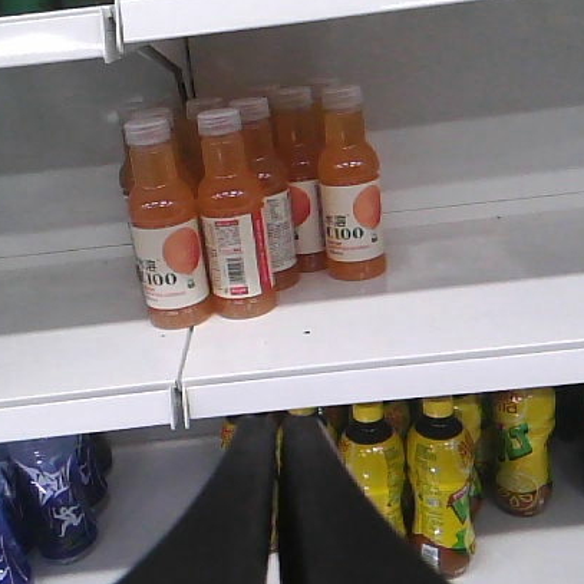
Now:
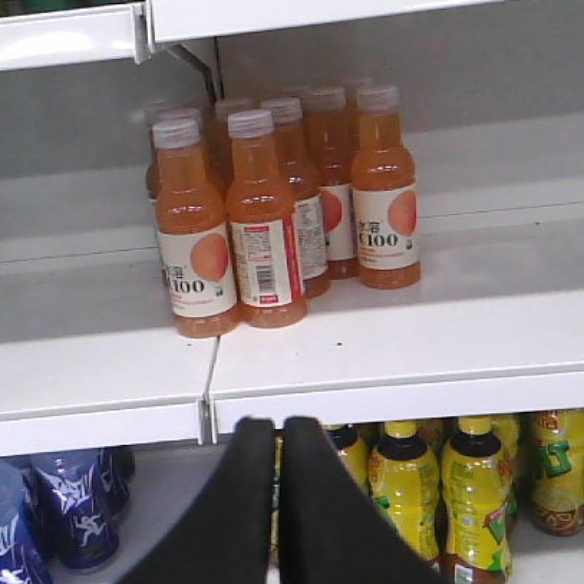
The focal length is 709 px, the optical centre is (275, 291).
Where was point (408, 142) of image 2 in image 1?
[372, 139]
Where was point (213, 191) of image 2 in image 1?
[184, 187]
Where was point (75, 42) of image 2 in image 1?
[47, 43]
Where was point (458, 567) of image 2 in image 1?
[424, 547]
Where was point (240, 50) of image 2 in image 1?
[210, 51]
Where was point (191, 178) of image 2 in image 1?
[163, 174]
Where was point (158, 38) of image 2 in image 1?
[127, 38]
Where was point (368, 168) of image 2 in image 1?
[333, 164]
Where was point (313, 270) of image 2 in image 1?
[282, 263]
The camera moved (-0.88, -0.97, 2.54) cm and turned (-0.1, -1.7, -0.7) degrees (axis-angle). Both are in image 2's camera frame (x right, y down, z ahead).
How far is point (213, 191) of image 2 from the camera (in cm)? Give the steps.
Match in image 1: (184, 187)
Lens distortion: small
Corrected for the turn = (184, 187) rotated by (0.1, 1.7, 0.7) degrees = (207, 185)
Disparity in x = 207 - 213 = -6 px, too small to triangulate
Depth ≈ 63.8 cm
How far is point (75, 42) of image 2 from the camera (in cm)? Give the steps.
Match in image 1: (47, 43)
Lens distortion: small
Corrected for the turn = (47, 43) rotated by (0.1, 1.7, 0.7) degrees = (73, 41)
Disparity in x = 73 - 75 = -2 px, too small to triangulate
Depth ≈ 45.9 cm
